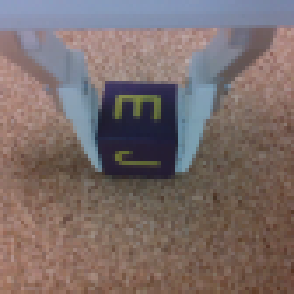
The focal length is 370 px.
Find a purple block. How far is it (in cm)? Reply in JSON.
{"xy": [138, 131], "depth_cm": 16.8}
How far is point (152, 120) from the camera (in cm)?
17.0
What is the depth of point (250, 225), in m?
0.171
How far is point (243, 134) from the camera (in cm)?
19.8
